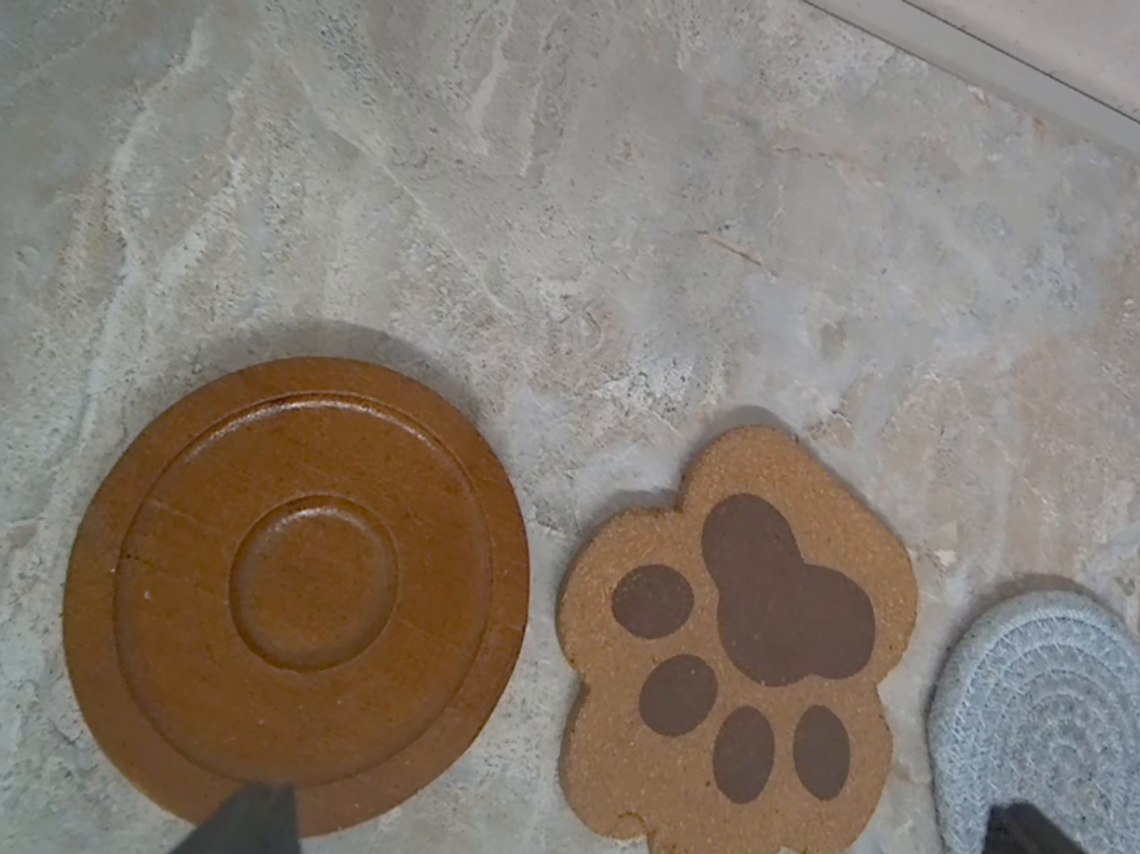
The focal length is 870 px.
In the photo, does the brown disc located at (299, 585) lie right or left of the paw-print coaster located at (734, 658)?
left
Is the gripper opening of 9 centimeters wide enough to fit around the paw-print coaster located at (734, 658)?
no
